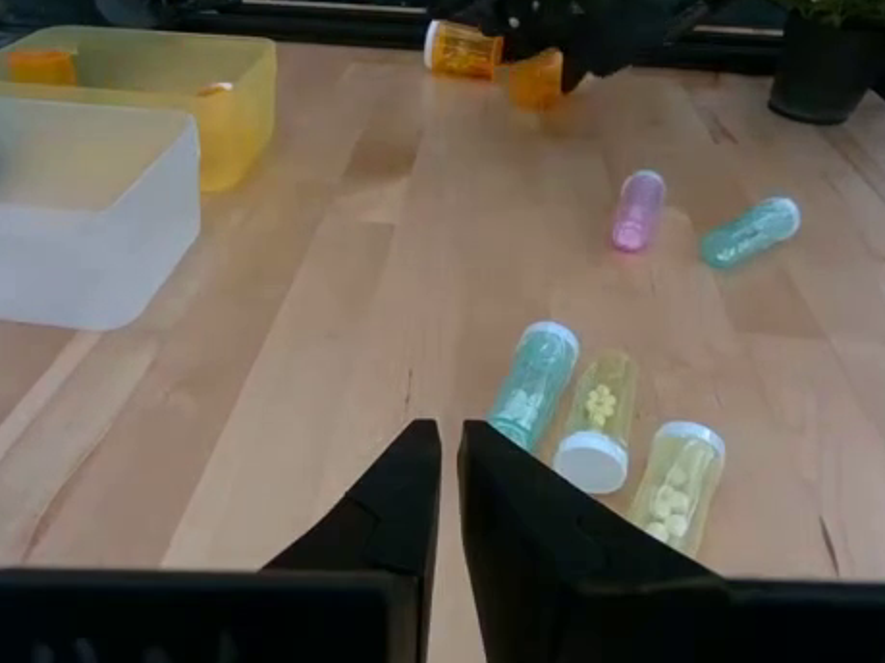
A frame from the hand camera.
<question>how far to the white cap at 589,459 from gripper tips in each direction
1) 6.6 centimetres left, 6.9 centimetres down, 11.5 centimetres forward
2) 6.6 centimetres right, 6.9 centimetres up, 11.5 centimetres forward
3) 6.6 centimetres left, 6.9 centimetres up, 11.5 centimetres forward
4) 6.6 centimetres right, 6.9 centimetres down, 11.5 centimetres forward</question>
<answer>4</answer>
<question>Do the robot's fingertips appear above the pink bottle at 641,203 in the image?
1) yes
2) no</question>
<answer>2</answer>
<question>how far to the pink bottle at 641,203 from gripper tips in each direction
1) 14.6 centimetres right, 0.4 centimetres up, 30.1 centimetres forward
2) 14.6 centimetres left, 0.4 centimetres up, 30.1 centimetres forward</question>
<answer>1</answer>
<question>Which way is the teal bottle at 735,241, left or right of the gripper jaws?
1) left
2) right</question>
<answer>2</answer>
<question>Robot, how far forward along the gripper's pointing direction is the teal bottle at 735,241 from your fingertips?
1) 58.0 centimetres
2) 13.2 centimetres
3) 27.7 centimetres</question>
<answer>3</answer>
